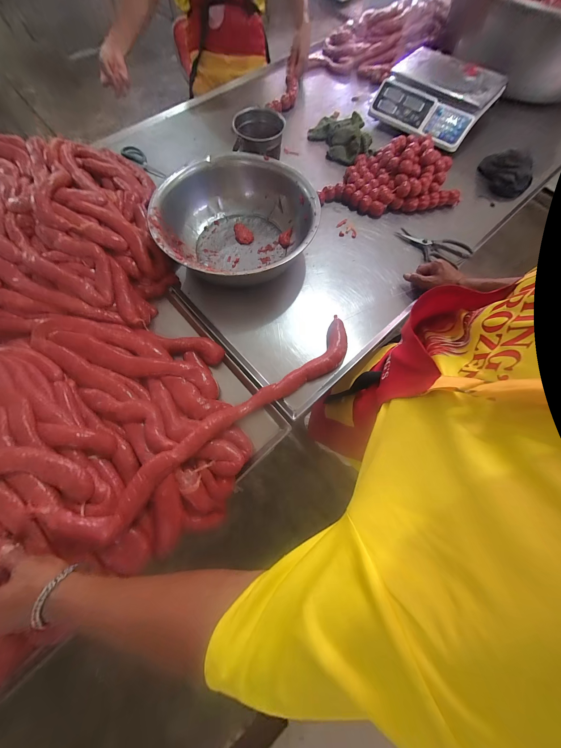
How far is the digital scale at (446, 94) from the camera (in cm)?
77.4
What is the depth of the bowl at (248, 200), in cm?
59.0
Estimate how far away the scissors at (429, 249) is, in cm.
65.2
